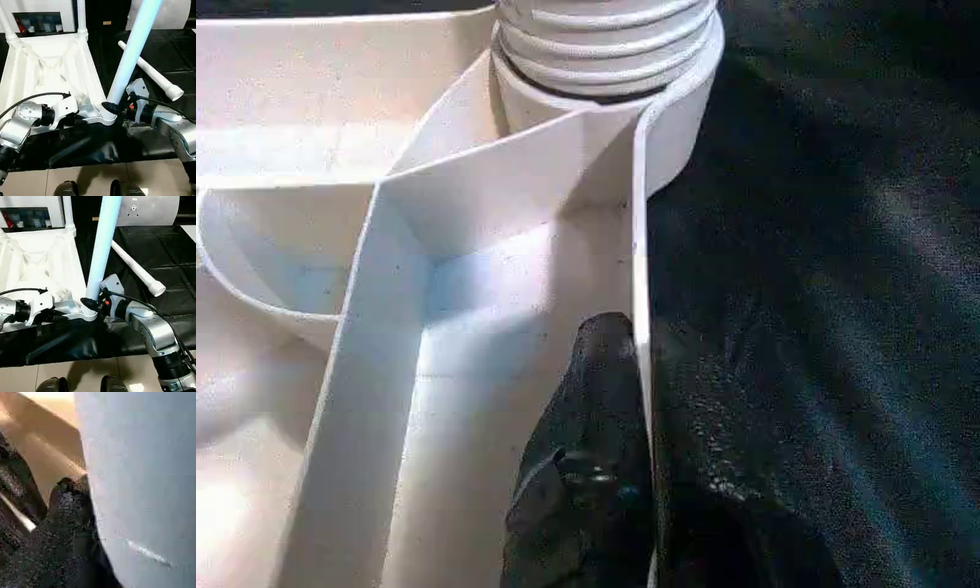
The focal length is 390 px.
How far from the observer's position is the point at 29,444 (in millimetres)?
284

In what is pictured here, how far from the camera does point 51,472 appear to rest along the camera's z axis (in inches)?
10.33

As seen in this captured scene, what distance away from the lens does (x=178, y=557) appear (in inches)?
2.40

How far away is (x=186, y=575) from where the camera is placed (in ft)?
0.209

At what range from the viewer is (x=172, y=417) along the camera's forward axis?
0.145 feet

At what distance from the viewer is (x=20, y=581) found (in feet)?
0.235

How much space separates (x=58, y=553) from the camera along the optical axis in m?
0.076

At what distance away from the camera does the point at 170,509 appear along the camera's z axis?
0.055 metres

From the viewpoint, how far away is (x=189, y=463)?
4.8cm
